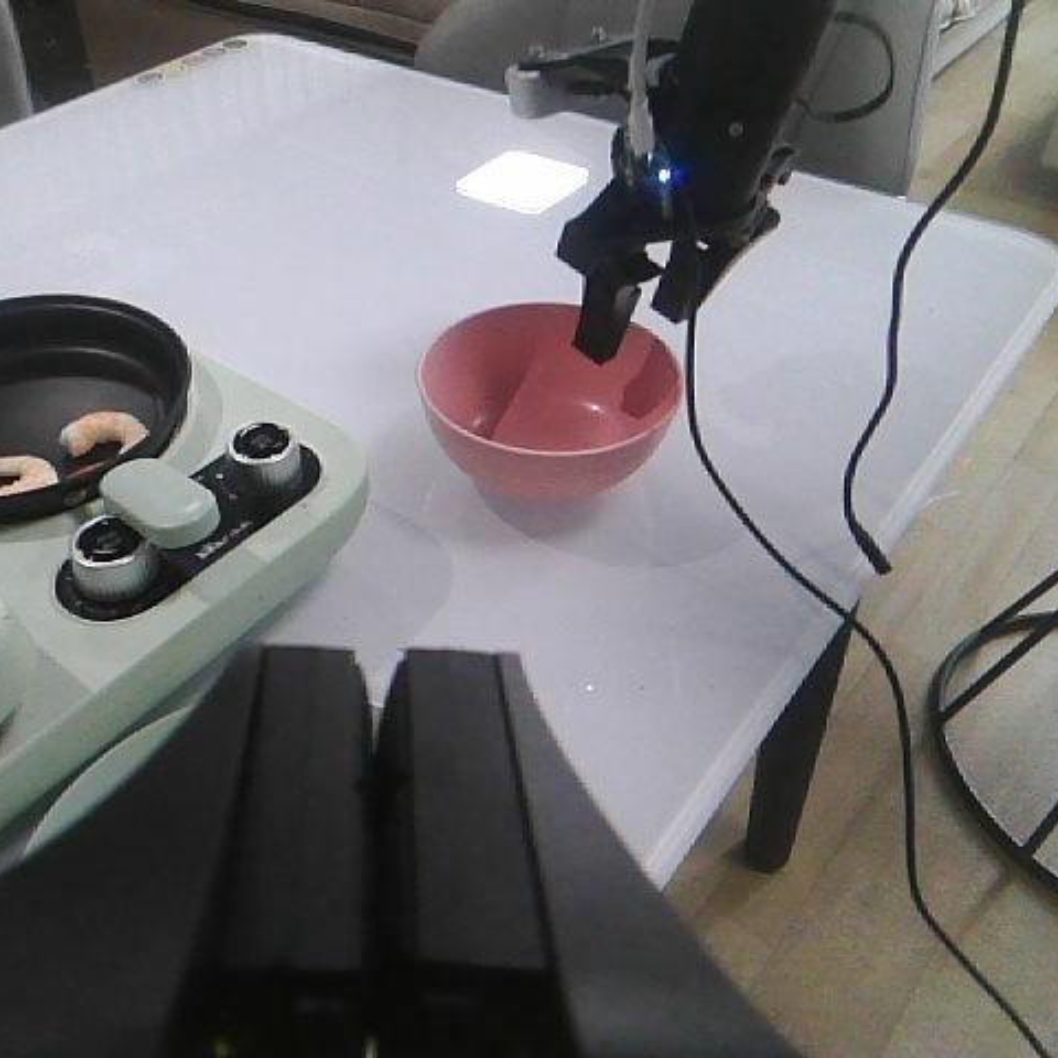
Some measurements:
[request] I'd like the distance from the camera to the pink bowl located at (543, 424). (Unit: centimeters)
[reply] 59.4 cm
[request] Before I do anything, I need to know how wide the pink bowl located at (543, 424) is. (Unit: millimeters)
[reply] 130 mm
